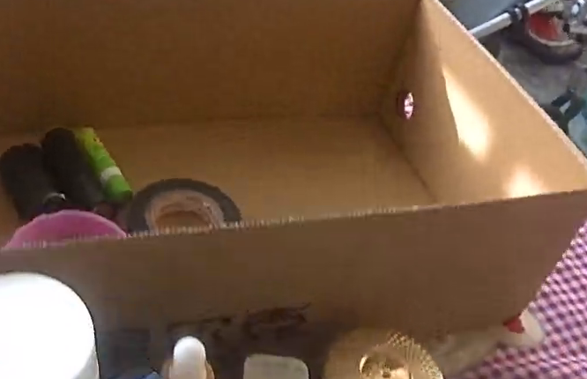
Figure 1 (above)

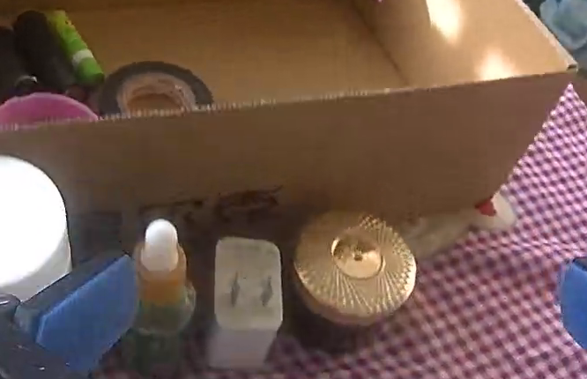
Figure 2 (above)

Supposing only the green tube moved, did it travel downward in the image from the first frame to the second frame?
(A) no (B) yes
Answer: (A)
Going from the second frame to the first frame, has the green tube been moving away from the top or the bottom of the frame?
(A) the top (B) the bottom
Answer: (A)
